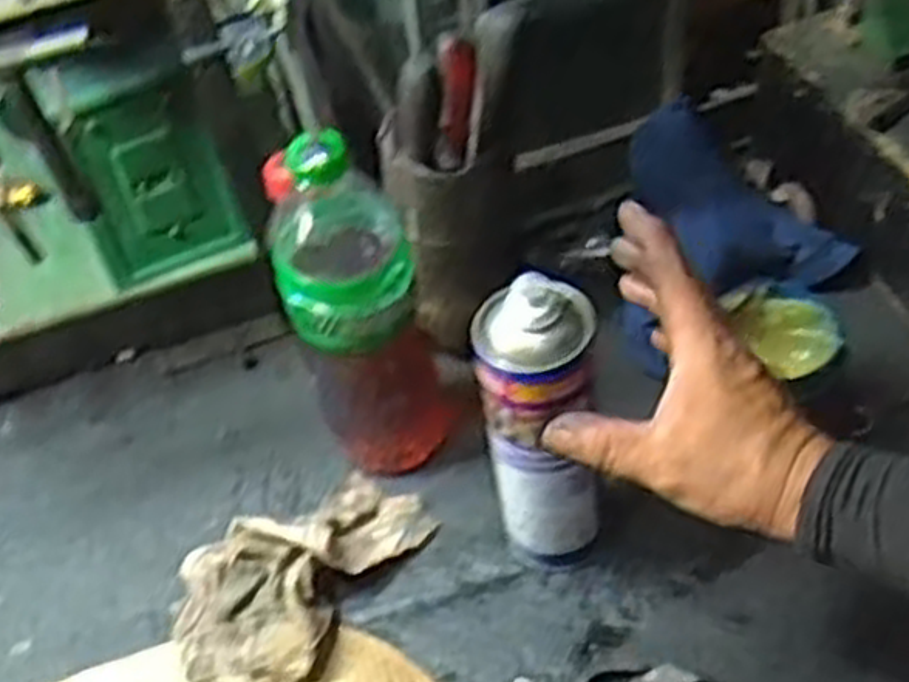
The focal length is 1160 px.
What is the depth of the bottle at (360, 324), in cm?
72.4
